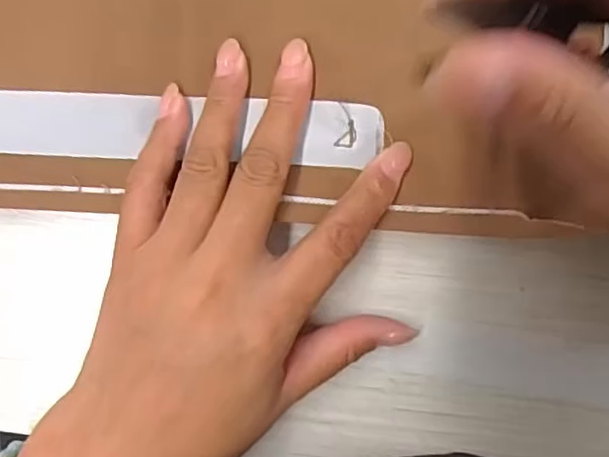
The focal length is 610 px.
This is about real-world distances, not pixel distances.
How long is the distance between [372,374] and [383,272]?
0.142ft

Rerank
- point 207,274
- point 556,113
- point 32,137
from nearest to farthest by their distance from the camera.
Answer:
1. point 556,113
2. point 207,274
3. point 32,137

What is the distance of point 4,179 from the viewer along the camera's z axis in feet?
0.788

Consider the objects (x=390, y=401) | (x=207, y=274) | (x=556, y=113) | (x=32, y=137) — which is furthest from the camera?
(x=390, y=401)

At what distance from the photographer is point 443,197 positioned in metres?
0.242

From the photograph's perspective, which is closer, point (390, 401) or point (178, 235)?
point (178, 235)

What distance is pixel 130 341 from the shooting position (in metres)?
0.215

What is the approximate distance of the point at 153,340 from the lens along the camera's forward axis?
8.29 inches

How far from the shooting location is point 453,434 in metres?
0.260

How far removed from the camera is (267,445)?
10.29 inches

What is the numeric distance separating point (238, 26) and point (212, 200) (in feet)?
0.235

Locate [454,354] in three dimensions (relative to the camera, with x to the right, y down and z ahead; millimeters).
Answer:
(62, 52, 263)

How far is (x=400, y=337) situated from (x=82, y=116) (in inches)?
6.04

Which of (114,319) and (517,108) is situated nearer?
(517,108)

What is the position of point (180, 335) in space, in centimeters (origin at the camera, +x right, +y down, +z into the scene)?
(-4.3, 3.7, 20.8)

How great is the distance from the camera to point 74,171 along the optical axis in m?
0.241

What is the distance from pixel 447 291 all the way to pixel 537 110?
12.8 centimetres

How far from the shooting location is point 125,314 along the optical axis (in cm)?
21.7

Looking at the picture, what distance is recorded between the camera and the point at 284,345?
0.706 ft

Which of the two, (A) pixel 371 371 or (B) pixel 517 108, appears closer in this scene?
(B) pixel 517 108

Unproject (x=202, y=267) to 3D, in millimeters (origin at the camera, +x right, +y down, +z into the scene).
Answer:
(-36, 14, 210)

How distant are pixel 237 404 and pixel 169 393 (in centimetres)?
2.4

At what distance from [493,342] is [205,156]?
0.141 meters
